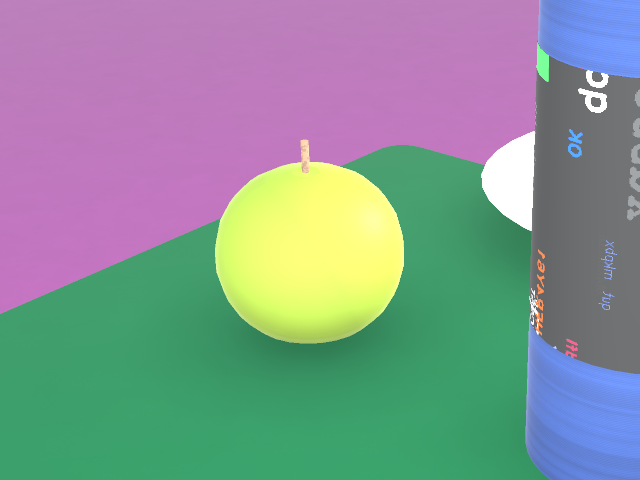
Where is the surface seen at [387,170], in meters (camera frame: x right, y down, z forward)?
(0.029, -0.029, 0.557)

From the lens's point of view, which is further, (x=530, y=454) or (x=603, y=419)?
(x=530, y=454)

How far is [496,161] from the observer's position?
1.663 feet

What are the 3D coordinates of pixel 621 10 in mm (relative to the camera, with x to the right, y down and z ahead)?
(66, -50, 287)

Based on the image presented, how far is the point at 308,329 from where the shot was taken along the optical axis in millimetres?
402

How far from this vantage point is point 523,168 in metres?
0.512

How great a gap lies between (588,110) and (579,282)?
0.145ft

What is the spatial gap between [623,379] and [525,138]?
0.218 metres

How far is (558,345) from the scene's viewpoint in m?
0.332

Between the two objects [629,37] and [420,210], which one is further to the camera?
[420,210]

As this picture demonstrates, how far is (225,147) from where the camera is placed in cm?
263.8

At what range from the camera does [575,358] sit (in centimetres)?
32.9

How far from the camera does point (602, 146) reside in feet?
0.991

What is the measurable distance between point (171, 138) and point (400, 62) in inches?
26.81

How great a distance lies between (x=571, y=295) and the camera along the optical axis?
323mm

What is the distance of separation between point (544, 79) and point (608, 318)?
6.0 cm

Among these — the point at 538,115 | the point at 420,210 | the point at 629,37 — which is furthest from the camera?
the point at 420,210

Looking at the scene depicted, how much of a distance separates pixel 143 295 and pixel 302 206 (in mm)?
90

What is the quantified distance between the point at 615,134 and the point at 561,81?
18mm

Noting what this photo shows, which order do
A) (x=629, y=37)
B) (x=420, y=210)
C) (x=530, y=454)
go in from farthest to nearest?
(x=420, y=210) → (x=530, y=454) → (x=629, y=37)

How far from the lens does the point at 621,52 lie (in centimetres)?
29.1

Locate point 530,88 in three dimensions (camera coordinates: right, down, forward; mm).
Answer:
(465, -334, 2902)

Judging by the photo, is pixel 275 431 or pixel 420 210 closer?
pixel 275 431
